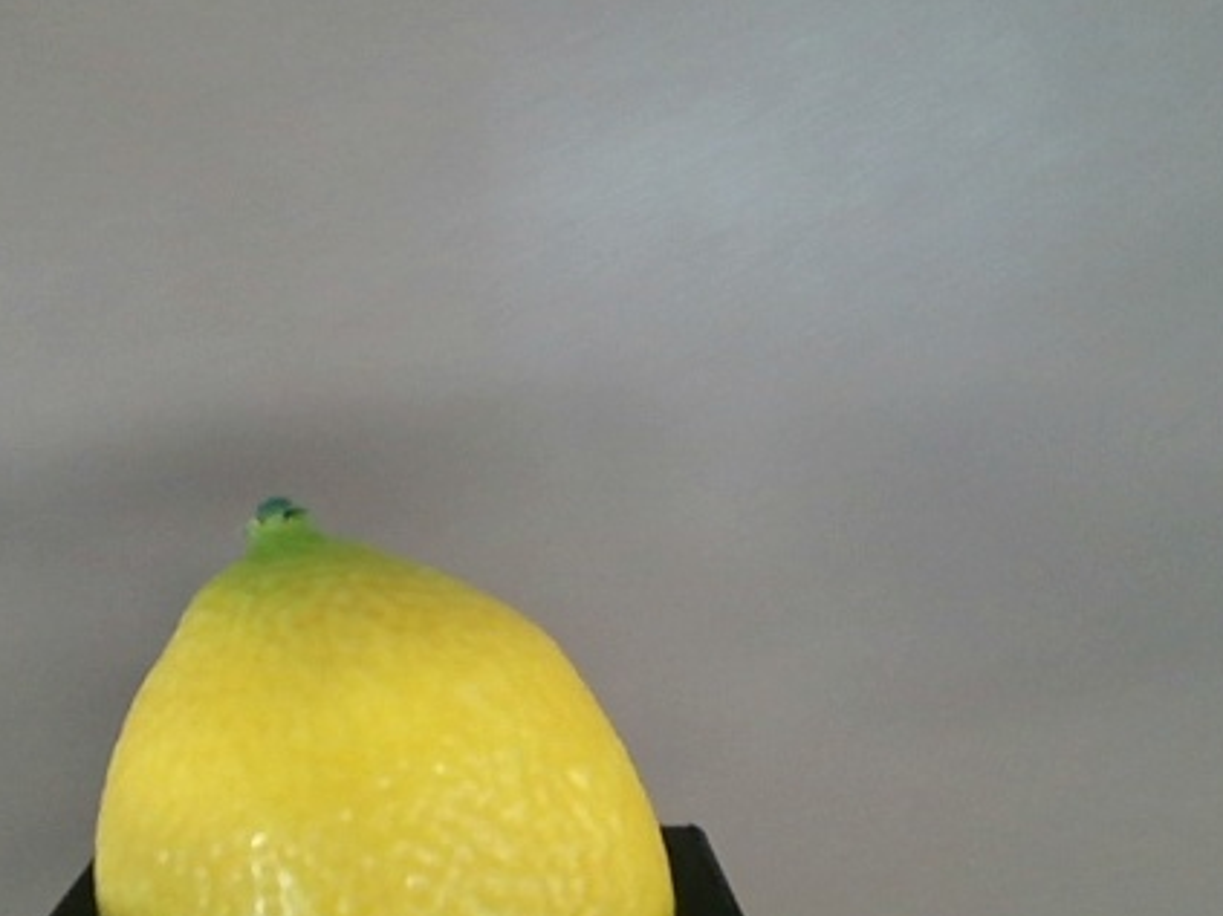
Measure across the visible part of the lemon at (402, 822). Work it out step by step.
Physical size ≈ 6.3 cm
Opposite edges: (99, 822), (654, 822)
Size in pixels = 654 - 99 = 555 px
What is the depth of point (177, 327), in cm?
28.7
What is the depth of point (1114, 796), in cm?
29.9
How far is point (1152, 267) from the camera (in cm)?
27.9
